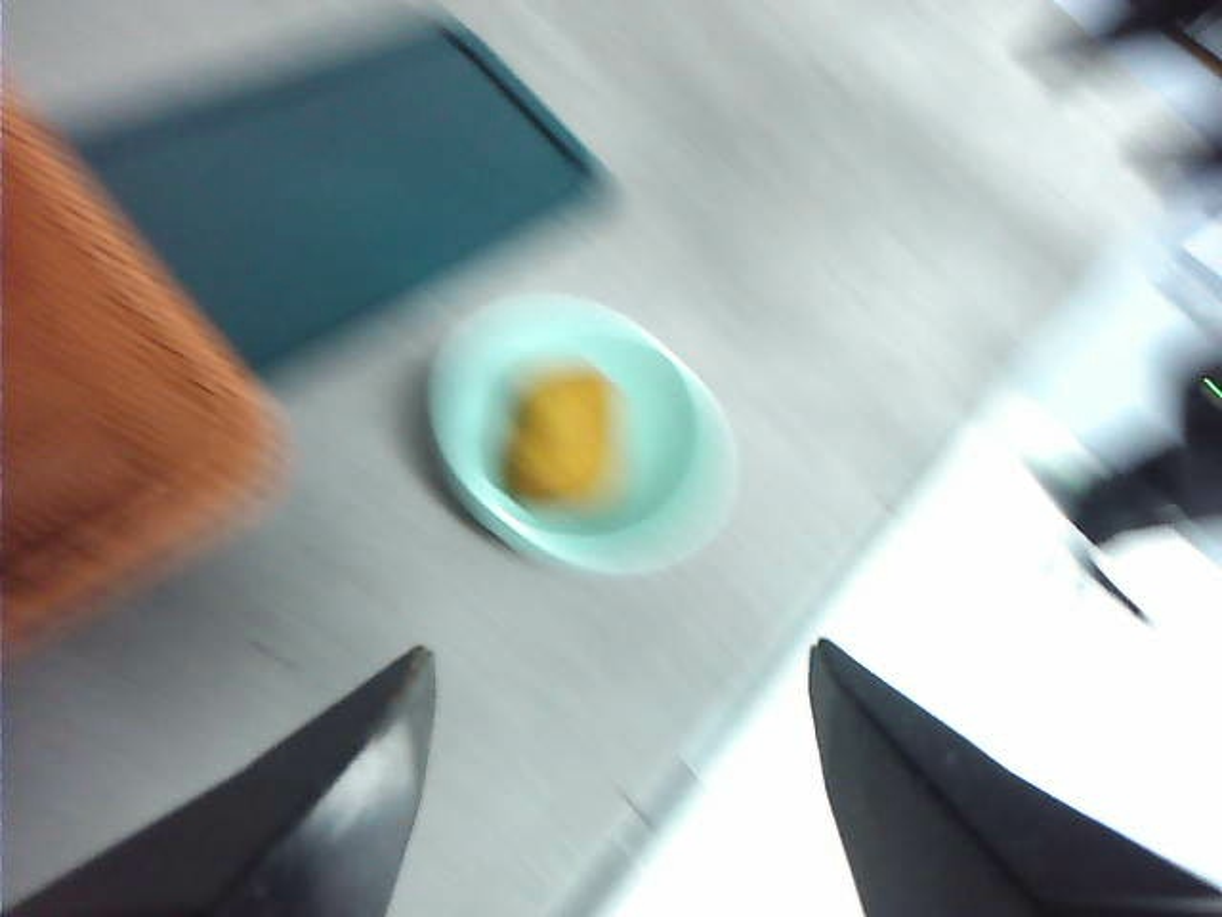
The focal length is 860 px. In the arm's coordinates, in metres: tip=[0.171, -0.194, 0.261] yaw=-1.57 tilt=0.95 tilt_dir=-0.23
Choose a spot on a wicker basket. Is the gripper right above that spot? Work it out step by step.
Wicker basket: pixel (138, 425)
Going straight down, the gripper lands at: (425, 874)
Offset right in the picture ≈ -0.129 m
Offset up in the picture ≈ 0.145 m
Picture right, in the arm's axes = (cos(yaw), sin(yaw)) = (cos(-1.57), sin(-1.57)) = (0.001, -1.000)
Picture up, in the arm's axes = (-sin(yaw), cos(yaw)) = (1.000, 0.001)
Move = offset right · picture right + offset up · picture up = -0.129 · (0.001, -1.000) + 0.145 · (1.000, 0.001) = (0.145, 0.129) m
Target = tip + move = (0.171, -0.194) + (0.145, 0.129) = (0.316, -0.065) m
Distance to move = √(0.145² + 0.129²) = 0.194 m
Lined up (within 0.02 m)? 0.194 ≥ 0.02, so no
